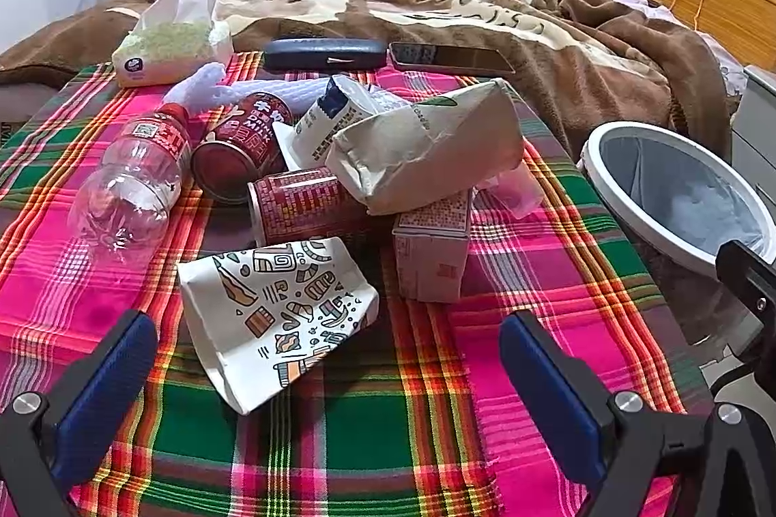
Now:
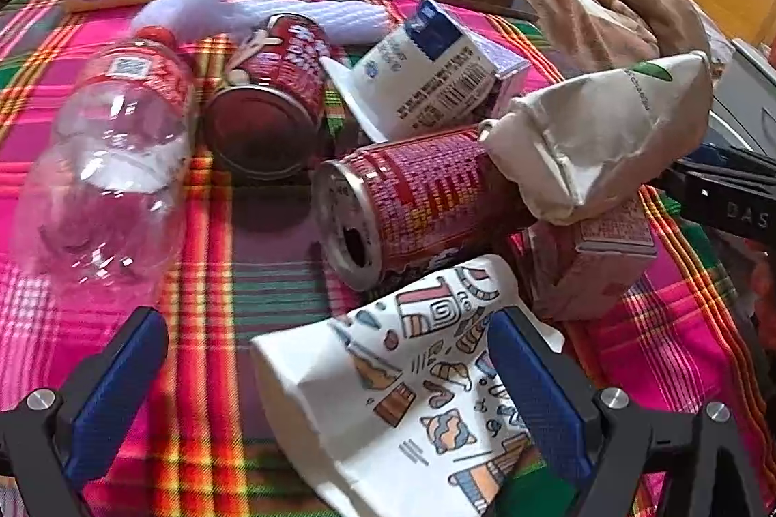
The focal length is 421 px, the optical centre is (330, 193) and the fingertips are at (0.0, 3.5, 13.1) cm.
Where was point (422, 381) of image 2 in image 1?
[280, 312]
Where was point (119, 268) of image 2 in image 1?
[129, 248]
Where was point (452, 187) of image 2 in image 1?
[315, 196]
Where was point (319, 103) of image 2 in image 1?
[265, 152]
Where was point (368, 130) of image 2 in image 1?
[292, 167]
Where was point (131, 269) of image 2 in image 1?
[136, 248]
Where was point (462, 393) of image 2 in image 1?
[305, 323]
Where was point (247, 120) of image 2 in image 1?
[214, 164]
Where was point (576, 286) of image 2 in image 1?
[411, 266]
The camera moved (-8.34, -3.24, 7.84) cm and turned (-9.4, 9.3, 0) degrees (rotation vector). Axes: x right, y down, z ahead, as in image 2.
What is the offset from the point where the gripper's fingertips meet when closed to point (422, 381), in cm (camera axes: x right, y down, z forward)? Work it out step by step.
Same point in image 1: (280, 312)
Lens distortion: significant, but it mostly cancels in the depth
Corrected for the turn = (280, 312) rotated by (9.4, -9.3, 0) degrees = (211, 243)
Shift in x = 211 - 422 = -211 px
Pixels from centre = 211 - 330 = -119 px
Depth = (focal length · move right - pixels from centre · move ahead) / shift = (421 · (-8.34) - (-119) · 7.84) / (-211) = (-3511.14 - (-932.96)) / (-211) = -2578.18 / (-211) = 12.2 cm
Right of the camera ≈ 2.9 cm
Down from the camera ≈ 6.0 cm
Offset = (right, down, depth) - fingertips = (2.9, 6.0, 12.2) - (0.0, 3.5, 13.1) = (2.9, 2.5, -0.9) cm
Between the fingers? no
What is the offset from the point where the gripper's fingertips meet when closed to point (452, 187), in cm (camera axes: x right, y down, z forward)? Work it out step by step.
Same point in image 1: (315, 196)
Lens distortion: small
Corrected for the turn = (315, 196) rotated by (9.4, -9.3, 0) degrees = (245, 126)
Shift in x = 245 - 452 = -207 px
Pixels from centre = 245 - 330 = -85 px
Depth = (focal length · move right - pixels from centre · move ahead) / shift = (421 · (-8.34) - (-85) · 7.84) / (-207) = (-3511.14 - (-666.4)) / (-207) = -2844.74 / (-207) = 13.7 cm
Right of the camera = (x - centre x) · depth / focal length = (452 - 330) · 13.7 / 421 = 4.0 cm
Down from the camera = (y - centre y) · depth / focal length = (187 - 193) · 13.7 / 421 = -0.2 cm
Offset = (right, down, depth) - fingertips = (4.0, -0.2, 13.7) - (0.0, 3.5, 13.1) = (4.0, -3.7, 0.6) cm
Between the fingers? no
